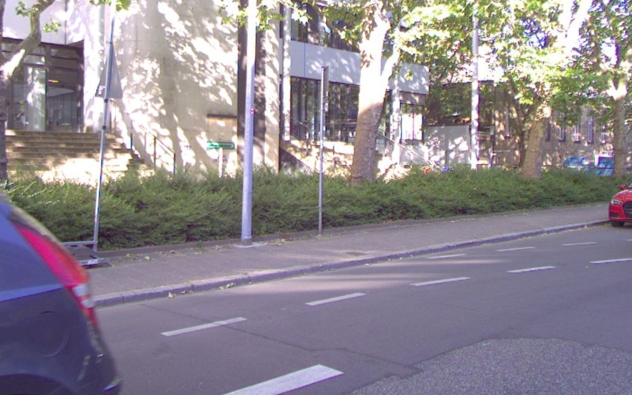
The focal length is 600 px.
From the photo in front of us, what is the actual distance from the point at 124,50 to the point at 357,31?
843 centimetres

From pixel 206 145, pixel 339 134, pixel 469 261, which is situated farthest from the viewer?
pixel 339 134

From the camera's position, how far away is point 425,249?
11333mm

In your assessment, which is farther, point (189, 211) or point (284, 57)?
point (284, 57)

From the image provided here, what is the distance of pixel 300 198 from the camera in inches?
487

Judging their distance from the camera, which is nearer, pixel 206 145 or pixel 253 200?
pixel 253 200

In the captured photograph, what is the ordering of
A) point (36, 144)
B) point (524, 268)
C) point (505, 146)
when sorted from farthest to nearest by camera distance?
1. point (505, 146)
2. point (36, 144)
3. point (524, 268)

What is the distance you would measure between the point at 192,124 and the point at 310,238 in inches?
370

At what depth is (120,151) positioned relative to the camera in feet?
56.6

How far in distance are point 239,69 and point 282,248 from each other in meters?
11.9

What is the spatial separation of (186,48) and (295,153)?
6.13 metres

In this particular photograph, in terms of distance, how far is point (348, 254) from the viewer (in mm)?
10080

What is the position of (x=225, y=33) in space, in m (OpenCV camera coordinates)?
(-3.08, -5.40, 20.19)

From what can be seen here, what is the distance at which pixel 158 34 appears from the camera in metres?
18.3

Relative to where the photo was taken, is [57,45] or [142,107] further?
[57,45]

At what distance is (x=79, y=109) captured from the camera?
2163 cm

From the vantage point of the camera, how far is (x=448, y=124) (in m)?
47.7

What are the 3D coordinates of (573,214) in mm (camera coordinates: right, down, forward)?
(7237, 426, 18357)

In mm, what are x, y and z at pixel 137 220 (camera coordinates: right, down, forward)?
(-2873, 361, 9438)

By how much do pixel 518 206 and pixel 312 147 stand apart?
829cm

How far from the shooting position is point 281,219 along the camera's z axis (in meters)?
11.7

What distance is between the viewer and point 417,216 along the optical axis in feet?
49.1

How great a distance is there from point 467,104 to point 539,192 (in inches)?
979
